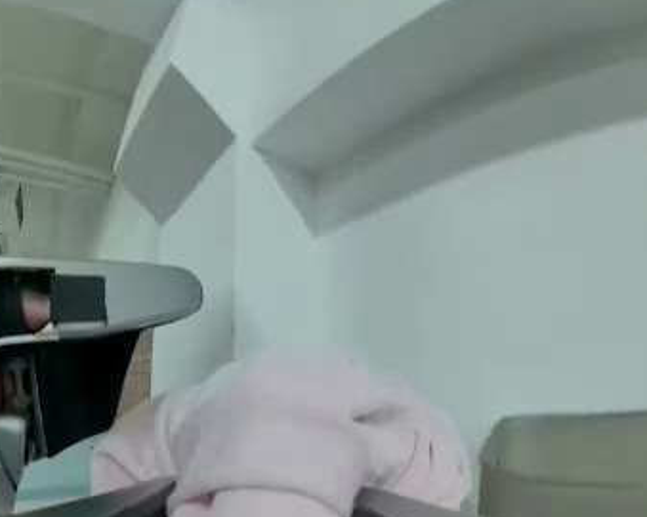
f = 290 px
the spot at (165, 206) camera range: 0.70 m
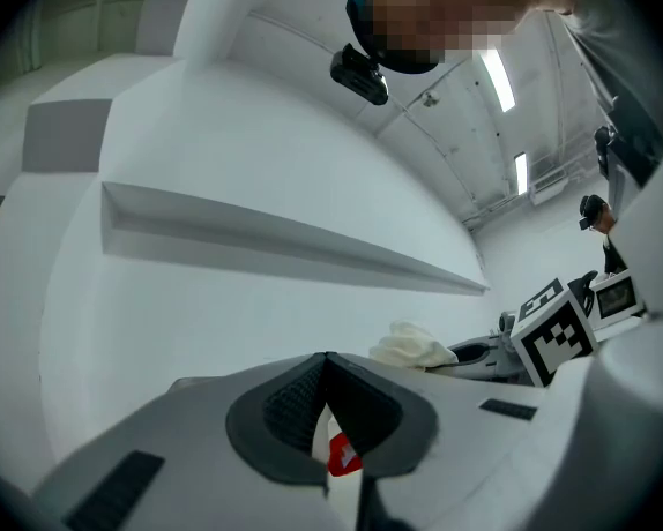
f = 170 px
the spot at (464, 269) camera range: 1.89 m
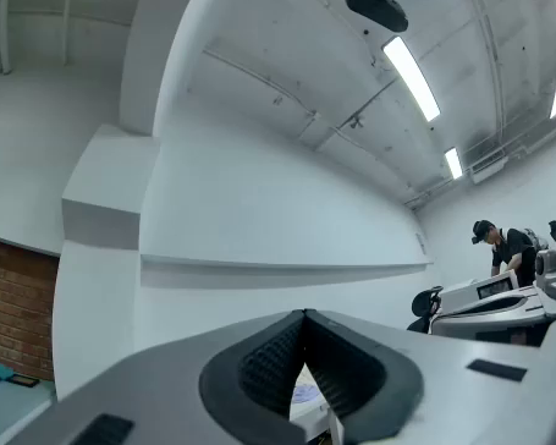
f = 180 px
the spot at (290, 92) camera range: 1.71 m
